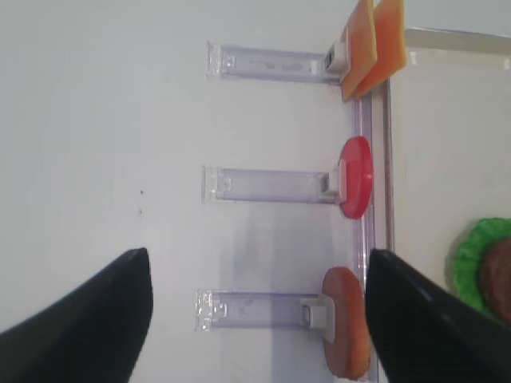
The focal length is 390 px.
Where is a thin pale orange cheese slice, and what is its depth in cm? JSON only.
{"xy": [389, 12], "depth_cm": 38.2}
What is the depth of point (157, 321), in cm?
39.4
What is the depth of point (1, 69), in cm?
41.9
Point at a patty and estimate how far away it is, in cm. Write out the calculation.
Pixel: (496, 263)
Opposite edges: (495, 244), (495, 313)
Size in the image = 313 - 244 = 69 px
True size ~ 6.8 cm
Depth = focal length * true size / size in the image = 390 * 6.8 / 69 = 38.4 cm
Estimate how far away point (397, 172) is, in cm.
44.1
